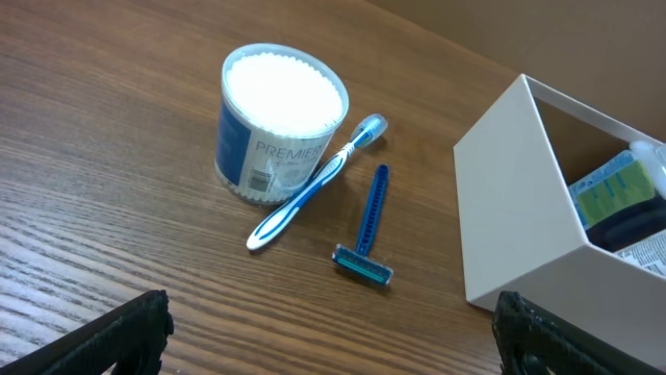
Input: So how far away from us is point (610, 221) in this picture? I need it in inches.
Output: 12.3 in.
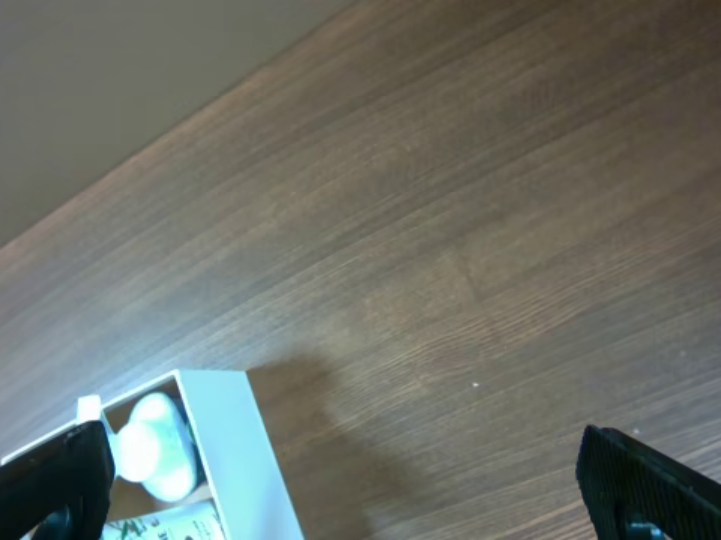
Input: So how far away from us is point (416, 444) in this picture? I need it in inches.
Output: 15.9 in.
